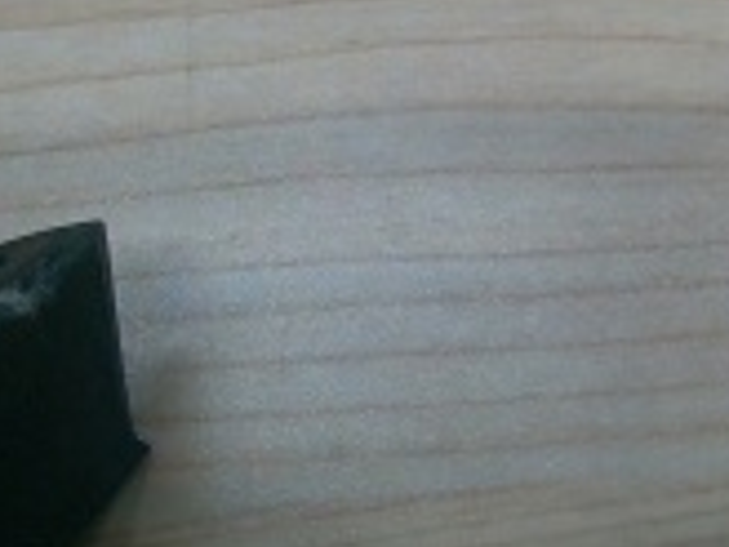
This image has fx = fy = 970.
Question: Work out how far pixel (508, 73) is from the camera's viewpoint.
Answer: 115 millimeters from the camera.

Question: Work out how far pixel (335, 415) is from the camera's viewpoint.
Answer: 102 millimeters from the camera.

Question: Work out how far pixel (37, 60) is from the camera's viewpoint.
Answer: 123 millimeters from the camera.

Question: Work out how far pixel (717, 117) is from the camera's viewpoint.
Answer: 109 millimeters from the camera.

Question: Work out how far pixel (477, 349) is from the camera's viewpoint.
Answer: 103 millimeters from the camera.

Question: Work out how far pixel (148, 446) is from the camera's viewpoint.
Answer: 103 millimeters from the camera.

